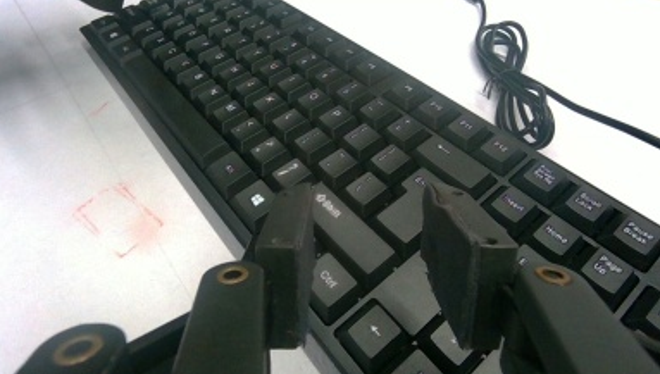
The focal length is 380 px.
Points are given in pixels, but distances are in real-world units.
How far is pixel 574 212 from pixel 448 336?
7.3 cm

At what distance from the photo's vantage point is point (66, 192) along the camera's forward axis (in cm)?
19.4

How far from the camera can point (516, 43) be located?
24.1cm

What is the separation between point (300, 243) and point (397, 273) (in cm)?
7.2

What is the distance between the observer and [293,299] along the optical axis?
2.95 inches

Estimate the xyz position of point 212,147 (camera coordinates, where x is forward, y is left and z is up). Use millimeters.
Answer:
(181, 56, 19)

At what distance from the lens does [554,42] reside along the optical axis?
25.9 centimetres

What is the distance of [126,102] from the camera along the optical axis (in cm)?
23.8

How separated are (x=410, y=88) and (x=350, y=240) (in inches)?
3.71

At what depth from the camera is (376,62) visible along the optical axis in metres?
0.211

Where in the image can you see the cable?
(510, 81)

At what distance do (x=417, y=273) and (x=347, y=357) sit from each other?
0.039 meters

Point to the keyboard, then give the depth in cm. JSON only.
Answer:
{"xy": [255, 81], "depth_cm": 20.9}

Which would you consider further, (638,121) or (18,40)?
(18,40)

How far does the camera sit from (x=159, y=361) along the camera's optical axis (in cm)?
6.4

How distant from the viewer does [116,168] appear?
0.664ft

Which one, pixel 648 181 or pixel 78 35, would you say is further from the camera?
pixel 78 35

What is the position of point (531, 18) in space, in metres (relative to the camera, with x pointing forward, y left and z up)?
(0.278, -0.151, 0.127)

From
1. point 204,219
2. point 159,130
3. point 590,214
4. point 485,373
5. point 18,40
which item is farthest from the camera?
point 18,40
